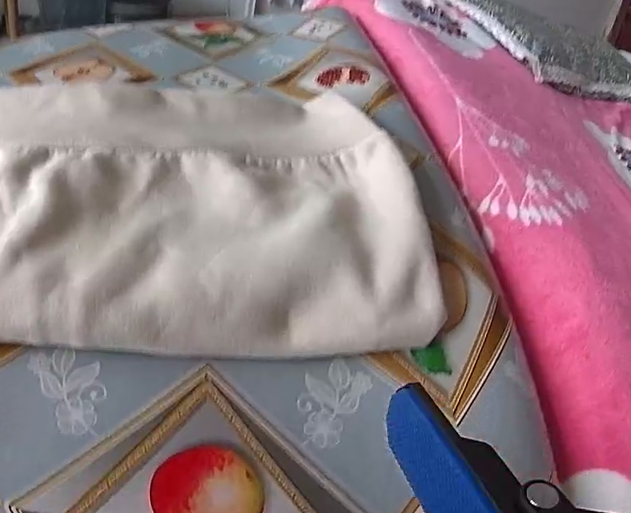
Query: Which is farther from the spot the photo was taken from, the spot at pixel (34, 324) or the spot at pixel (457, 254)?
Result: Probably the spot at pixel (457, 254).
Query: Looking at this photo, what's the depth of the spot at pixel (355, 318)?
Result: Around 28.9 cm.
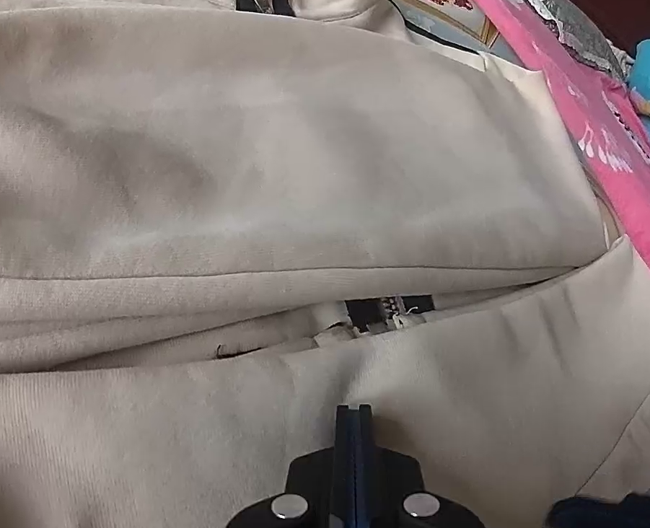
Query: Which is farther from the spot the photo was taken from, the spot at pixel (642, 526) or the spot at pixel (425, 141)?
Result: Probably the spot at pixel (425, 141).
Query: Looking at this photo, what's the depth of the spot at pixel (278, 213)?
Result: Around 14.7 cm.
